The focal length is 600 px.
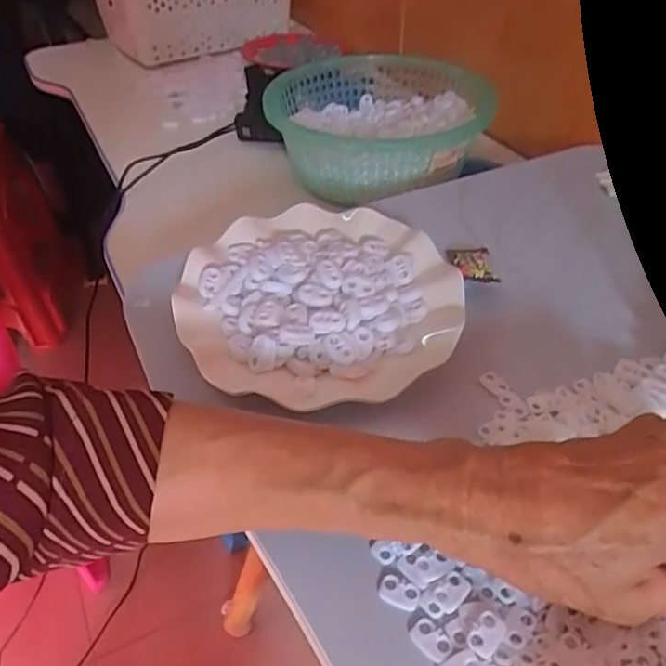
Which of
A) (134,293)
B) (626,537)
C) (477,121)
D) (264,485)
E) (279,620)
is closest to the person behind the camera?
(626,537)

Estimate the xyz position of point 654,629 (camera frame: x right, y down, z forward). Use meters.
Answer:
(0.139, 0.128, 0.260)

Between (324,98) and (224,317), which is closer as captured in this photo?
(224,317)

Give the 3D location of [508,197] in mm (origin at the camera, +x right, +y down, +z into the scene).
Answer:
(147, -113, 503)

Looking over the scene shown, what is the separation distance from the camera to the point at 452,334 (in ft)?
1.206

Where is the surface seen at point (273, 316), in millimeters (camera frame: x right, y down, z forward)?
(-36, -10, 367)

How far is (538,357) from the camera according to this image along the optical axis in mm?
383

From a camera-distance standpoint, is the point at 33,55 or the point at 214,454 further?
the point at 33,55

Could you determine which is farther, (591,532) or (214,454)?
(214,454)

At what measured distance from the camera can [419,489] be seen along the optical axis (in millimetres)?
237

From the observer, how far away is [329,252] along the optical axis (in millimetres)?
402

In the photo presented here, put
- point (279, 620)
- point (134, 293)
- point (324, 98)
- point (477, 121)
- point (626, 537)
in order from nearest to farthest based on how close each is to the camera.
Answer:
point (626, 537), point (134, 293), point (477, 121), point (324, 98), point (279, 620)

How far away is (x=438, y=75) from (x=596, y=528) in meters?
0.568

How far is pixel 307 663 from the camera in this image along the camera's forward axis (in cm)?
89.0

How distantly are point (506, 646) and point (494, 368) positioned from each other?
0.530 ft

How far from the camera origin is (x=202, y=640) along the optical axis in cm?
93.1

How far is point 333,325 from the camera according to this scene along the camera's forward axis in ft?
1.160

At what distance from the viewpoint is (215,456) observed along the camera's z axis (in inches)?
10.01

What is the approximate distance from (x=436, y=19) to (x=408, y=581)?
754mm

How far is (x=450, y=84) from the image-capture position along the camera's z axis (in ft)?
2.161

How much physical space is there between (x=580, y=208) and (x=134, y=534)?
16.67 inches

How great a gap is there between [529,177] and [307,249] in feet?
0.766

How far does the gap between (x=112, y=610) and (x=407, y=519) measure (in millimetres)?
912
